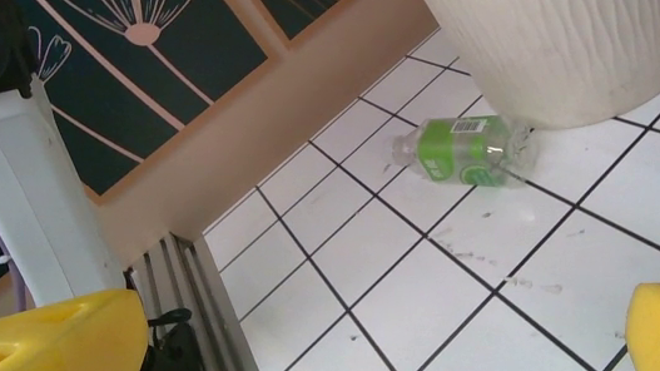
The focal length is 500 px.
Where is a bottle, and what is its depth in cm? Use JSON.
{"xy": [476, 151], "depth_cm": 44.7}
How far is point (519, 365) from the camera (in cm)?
34.2
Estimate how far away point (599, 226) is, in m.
0.389
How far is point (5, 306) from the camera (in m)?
0.648
